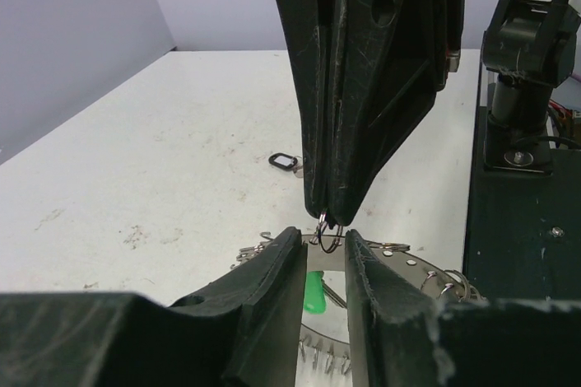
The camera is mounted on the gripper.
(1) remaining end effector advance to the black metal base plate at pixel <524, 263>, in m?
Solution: approx. 0.070 m
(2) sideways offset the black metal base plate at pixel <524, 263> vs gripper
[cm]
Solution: 17.1 cm to the right
